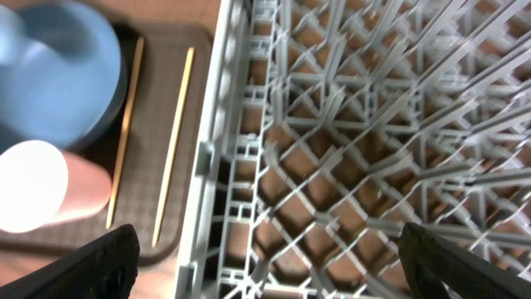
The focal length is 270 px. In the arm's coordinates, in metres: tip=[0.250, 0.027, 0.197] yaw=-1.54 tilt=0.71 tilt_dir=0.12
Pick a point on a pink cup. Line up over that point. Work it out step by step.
Pink cup: at (54, 185)
Where the gripper would land: (277, 232)
Offset right in the image ~ -0.190 m
Offset up in the image ~ 0.039 m
Image right, in the arm's axes = (cos(yaw), sin(yaw)) = (cos(-1.54), sin(-1.54)) = (0.031, -1.000)
Image up, in the arm's axes = (-sin(yaw), cos(yaw)) = (1.000, 0.031)
Move = offset right * image right + offset up * image up = -0.190 * (0.031, -1.000) + 0.039 * (1.000, 0.031) = (0.033, 0.191) m
Goal = tip + move = (0.250, 0.027) + (0.033, 0.191) = (0.283, 0.218) m
Distance to move = sqrt(0.033**2 + 0.191**2) = 0.194 m
Lined up to begin with (within 0.02 m)? 0.194 >= 0.02, so no
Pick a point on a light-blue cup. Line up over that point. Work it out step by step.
Light-blue cup: at (63, 78)
Where the gripper would land: (277, 232)
Offset right in the image ~ -0.279 m
Offset up in the image ~ 0.191 m
Image right, in the arm's axes = (cos(yaw), sin(yaw)) = (cos(-1.54), sin(-1.54)) = (0.031, -1.000)
Image up, in the arm's axes = (-sin(yaw), cos(yaw)) = (1.000, 0.031)
Move = offset right * image right + offset up * image up = -0.279 * (0.031, -1.000) + 0.191 * (1.000, 0.031) = (0.182, 0.285) m
Goal = tip + move = (0.250, 0.027) + (0.182, 0.285) = (0.432, 0.312) m
Distance to move = sqrt(0.182**2 + 0.285**2) = 0.338 m
Lined up to begin with (within 0.02 m)? 0.338 >= 0.02, so no
